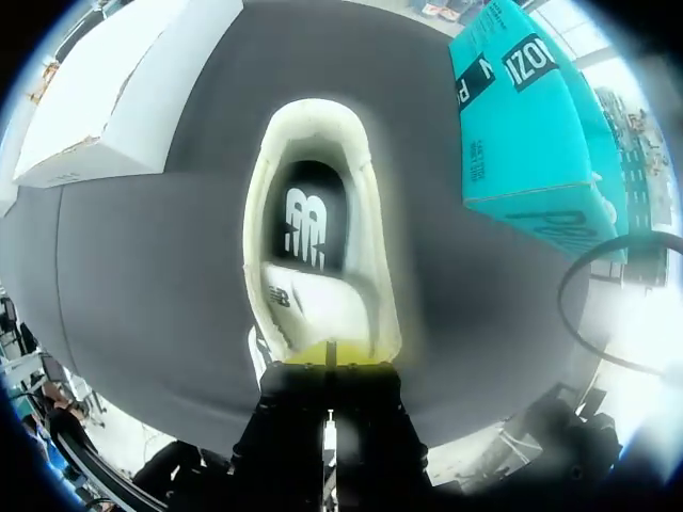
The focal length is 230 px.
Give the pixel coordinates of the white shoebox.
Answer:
[118, 86]

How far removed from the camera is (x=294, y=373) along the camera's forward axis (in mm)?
78

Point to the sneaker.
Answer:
(367,232)

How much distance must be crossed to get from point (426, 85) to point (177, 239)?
0.328 m

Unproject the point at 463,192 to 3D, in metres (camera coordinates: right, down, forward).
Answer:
(0.142, -0.072, 0.213)

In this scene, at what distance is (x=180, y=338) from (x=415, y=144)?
0.321m

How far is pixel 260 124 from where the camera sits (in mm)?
181

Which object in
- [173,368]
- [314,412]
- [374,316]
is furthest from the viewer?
[173,368]

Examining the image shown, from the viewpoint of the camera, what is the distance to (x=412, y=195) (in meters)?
0.208

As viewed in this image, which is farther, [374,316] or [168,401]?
[168,401]

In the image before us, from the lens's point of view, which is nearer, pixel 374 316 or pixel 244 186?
pixel 374 316

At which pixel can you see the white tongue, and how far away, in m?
(304, 309), 0.108 m

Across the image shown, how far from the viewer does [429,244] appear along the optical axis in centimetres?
21.5

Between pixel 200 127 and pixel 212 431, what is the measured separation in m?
0.366

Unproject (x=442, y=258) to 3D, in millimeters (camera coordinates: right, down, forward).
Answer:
(113, 2, 219)

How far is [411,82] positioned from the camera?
198 millimetres

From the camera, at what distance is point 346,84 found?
188mm

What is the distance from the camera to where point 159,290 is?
0.588ft

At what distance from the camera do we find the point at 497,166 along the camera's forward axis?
0.157 meters

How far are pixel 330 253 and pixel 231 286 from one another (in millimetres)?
100

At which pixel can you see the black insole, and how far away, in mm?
(311, 219), 159 mm
